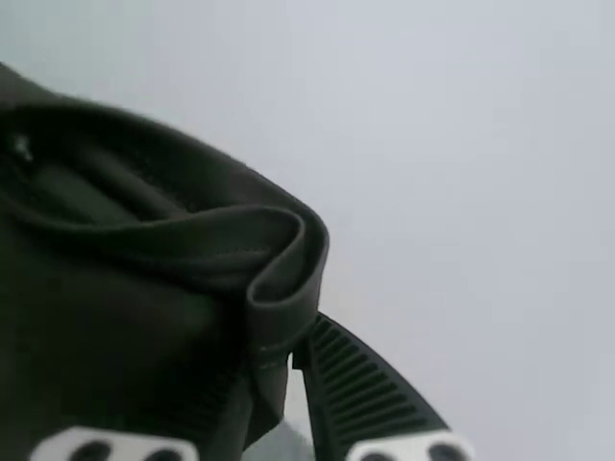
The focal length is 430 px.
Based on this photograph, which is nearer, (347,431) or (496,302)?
(347,431)

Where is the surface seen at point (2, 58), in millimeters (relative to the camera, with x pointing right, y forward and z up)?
(-176, 241, 97)

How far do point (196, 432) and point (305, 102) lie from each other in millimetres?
200

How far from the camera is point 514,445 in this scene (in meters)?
0.295

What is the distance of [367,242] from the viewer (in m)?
0.263

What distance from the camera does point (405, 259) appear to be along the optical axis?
10.47 inches

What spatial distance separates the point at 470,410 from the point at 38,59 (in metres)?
0.341

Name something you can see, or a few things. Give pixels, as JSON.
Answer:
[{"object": "shirt", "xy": [145, 289]}]

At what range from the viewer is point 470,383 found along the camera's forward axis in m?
0.288

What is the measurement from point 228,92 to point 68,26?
9.6 centimetres

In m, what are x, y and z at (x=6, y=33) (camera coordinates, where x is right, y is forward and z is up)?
(-0.174, 0.240, 0.111)

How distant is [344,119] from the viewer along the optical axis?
0.247 metres

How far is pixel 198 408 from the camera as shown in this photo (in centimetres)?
8.6

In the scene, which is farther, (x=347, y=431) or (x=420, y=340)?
(x=420, y=340)

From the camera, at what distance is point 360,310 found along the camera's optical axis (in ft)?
0.916

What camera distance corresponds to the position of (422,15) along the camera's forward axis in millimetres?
241

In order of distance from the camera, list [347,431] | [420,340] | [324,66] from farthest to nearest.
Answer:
[420,340] → [324,66] → [347,431]
